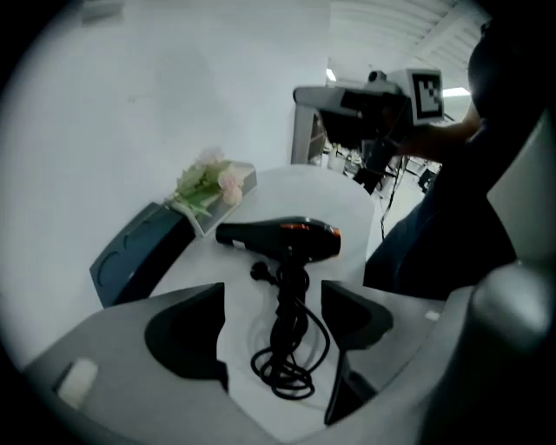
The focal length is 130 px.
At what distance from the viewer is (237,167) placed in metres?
0.403

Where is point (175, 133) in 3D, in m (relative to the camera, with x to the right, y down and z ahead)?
(-0.276, -0.235, 0.261)

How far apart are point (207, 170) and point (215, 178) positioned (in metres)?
0.024

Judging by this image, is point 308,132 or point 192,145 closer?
point 192,145

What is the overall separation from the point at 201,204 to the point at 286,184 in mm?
318

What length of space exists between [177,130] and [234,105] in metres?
0.244

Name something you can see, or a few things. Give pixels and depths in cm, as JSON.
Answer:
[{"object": "handle", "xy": [291, 277], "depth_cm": 20.1}]

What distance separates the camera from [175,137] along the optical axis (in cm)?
26.7

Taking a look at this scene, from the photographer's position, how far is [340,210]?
15.90 inches

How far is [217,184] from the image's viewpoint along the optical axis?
275 mm

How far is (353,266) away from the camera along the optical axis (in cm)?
27.1

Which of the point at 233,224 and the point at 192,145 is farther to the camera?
the point at 192,145

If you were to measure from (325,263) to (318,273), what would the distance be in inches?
1.19

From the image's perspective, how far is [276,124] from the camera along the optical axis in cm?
65.9

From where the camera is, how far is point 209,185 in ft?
0.889

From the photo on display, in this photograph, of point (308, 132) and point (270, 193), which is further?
point (308, 132)

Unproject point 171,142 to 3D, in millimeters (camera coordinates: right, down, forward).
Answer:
(-285, -211, 264)

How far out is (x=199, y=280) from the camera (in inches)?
8.95
